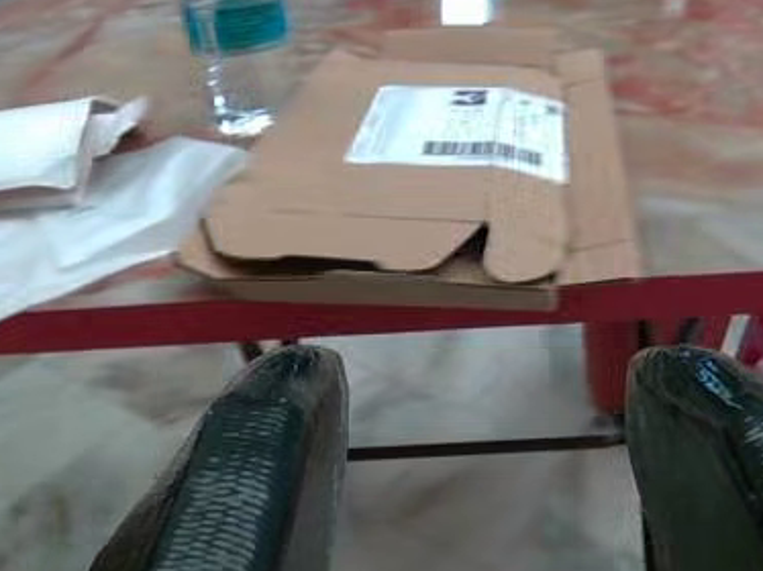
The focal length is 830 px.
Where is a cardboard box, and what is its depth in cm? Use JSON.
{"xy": [317, 225], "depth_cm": 30.7}
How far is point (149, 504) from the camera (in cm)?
6.4
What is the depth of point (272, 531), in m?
0.061
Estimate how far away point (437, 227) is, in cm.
30.3
